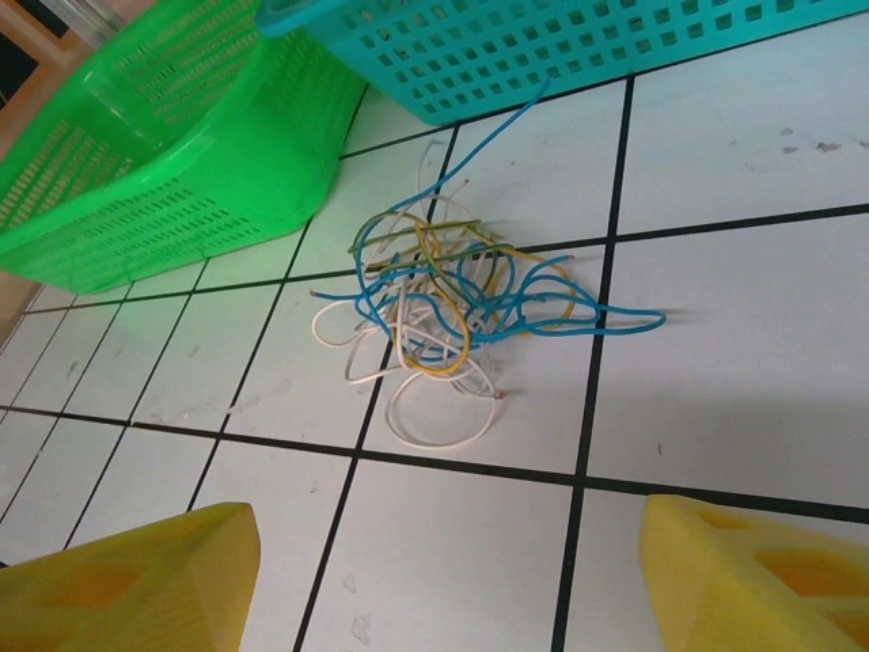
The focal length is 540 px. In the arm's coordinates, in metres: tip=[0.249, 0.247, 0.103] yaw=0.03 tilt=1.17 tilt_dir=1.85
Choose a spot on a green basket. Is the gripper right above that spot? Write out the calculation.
Green basket: at (164, 178)
Spot straight below the gripper: (606, 607)
Error right in the picture ≈ -0.151 m
Error up in the picture ≈ 0.191 m
Picture right, in the arm's axes = (cos(yaw), sin(yaw)) = (cos(0.03), sin(0.03)) = (1.000, 0.030)
Picture up, in the arm's axes = (-sin(yaw), cos(yaw)) = (-0.030, 1.000)
Move = error right × picture right + error up × picture up = -0.151 × (1.000, 0.030) + 0.191 × (-0.030, 1.000) = (-0.157, 0.186) m
Goal = tip + move = (0.249, 0.247) + (-0.157, 0.186) = (0.092, 0.433) m
Distance to move = √((-0.157)² + 0.186²) = 0.243 m
Lined up (within 0.02 m)? 0.243 ≥ 0.02, so no
